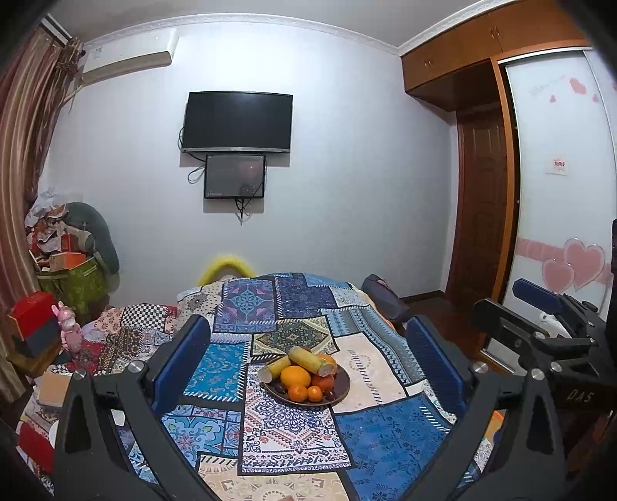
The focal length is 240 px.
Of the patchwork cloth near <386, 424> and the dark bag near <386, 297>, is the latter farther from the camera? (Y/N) Y.
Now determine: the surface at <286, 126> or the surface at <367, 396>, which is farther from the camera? surface at <286, 126>
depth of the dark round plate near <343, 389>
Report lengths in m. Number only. 0.44
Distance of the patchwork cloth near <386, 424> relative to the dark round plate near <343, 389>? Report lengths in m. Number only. 0.13
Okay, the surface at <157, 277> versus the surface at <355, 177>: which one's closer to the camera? surface at <157, 277>
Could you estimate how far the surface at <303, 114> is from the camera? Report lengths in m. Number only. 1.52
